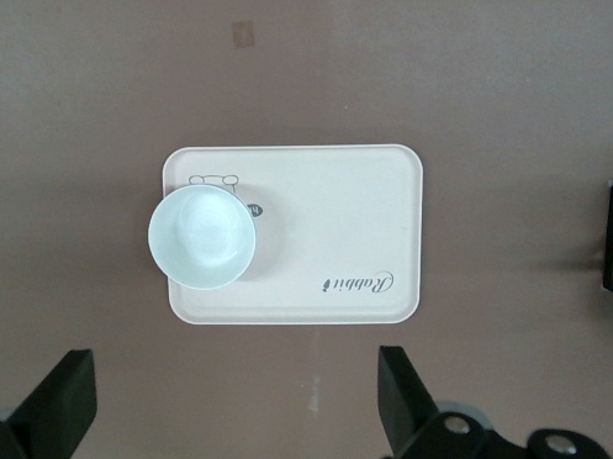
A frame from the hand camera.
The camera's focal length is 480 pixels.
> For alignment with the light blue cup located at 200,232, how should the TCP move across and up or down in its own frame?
The gripper should go 7.2 centimeters left and 4.1 centimeters down.
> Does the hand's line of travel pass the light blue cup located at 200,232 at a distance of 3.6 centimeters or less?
no
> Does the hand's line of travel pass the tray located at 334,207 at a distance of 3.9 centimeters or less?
no
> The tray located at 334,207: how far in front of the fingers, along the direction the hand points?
Around 40.9 centimeters to go.
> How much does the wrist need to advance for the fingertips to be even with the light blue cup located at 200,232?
40.2 centimeters along the approach axis.
